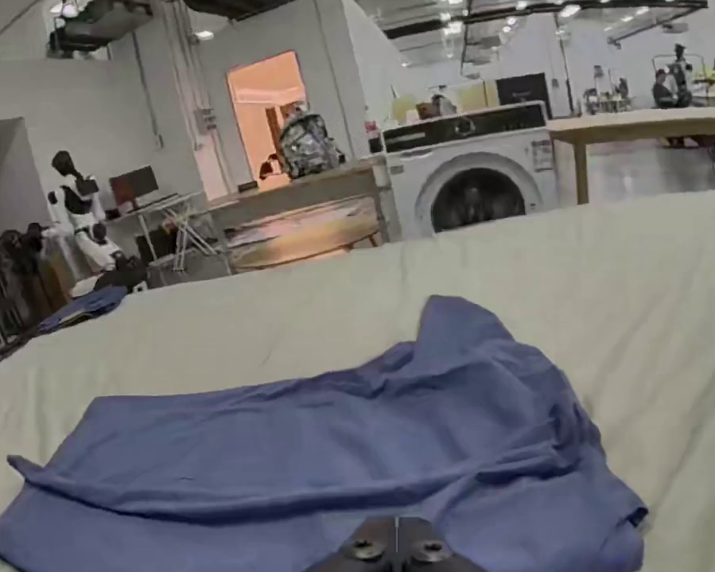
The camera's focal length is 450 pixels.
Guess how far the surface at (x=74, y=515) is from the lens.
The z-distance from the camera to the surface at (x=74, y=515) is 15.3 inches.
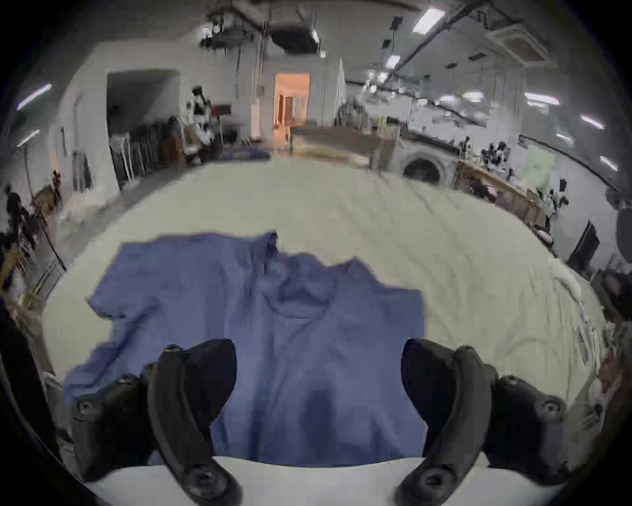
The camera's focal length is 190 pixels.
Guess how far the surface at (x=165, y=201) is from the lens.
The z-distance from the camera to the surface at (x=165, y=201) is 15.0 inches.
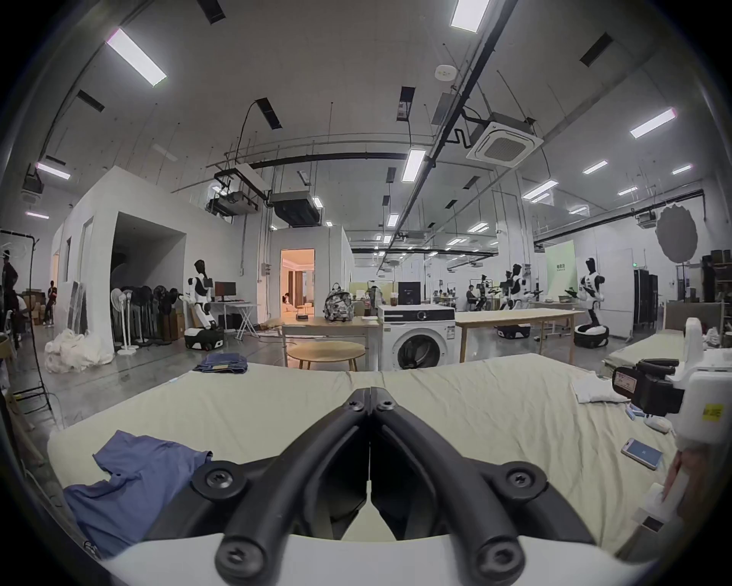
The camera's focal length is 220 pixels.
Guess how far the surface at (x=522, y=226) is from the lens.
The z-distance from the camera to the surface at (x=522, y=226) is 226.6 inches.
